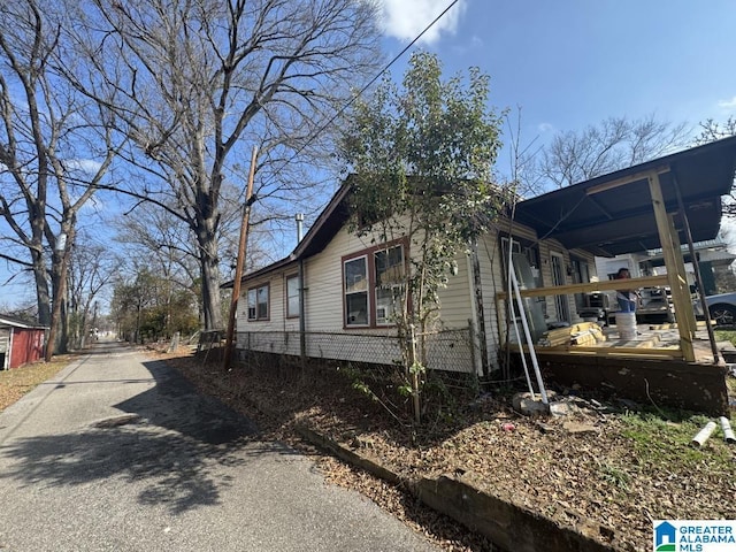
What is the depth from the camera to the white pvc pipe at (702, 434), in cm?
339.8
